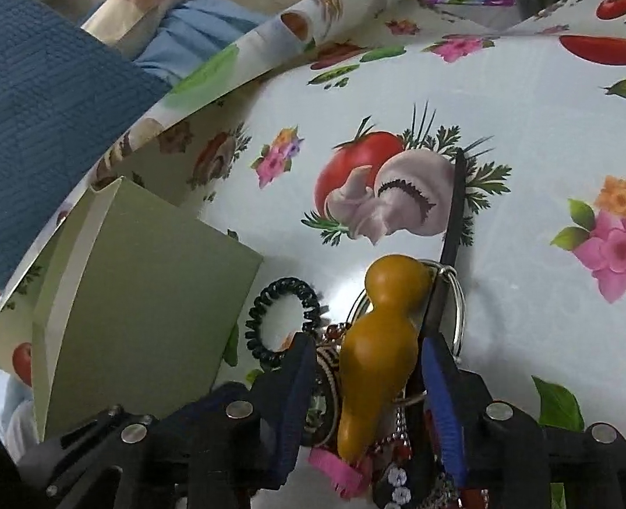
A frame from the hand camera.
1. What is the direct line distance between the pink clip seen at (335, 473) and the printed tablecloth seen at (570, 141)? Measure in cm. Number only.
18.8
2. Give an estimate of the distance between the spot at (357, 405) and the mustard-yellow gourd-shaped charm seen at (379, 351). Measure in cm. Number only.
2.1
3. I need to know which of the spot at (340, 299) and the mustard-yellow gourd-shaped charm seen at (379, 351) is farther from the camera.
spot at (340, 299)
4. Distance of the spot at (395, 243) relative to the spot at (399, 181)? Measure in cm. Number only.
3.7
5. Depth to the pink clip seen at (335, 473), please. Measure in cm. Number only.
13.6
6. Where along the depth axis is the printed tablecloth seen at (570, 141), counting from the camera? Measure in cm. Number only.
13.2
